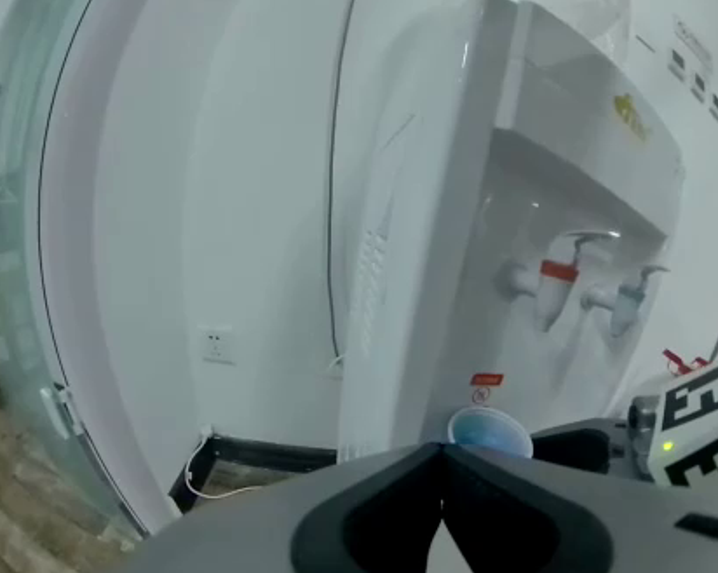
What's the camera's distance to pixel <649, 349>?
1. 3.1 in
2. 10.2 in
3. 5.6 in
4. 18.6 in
4
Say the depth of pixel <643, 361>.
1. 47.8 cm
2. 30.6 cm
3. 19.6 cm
1
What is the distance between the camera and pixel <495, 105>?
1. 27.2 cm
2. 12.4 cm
2
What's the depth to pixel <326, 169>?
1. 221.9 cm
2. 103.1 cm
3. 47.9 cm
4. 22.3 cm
3
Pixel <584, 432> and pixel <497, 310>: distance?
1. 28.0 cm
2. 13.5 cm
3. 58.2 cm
2
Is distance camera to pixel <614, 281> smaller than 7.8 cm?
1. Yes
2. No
2
